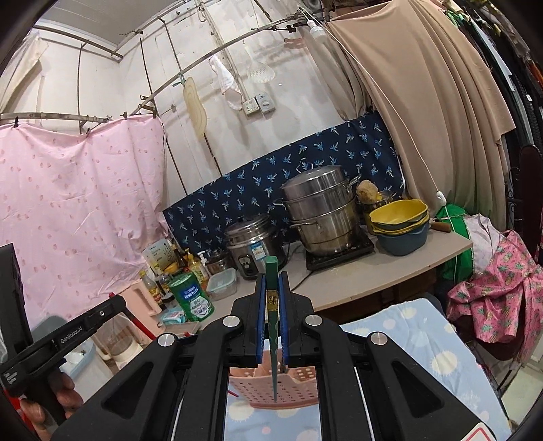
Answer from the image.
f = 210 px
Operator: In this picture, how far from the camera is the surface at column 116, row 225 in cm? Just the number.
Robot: 90
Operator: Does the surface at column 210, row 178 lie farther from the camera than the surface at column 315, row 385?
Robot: Yes
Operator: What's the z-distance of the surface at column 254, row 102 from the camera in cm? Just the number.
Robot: 108
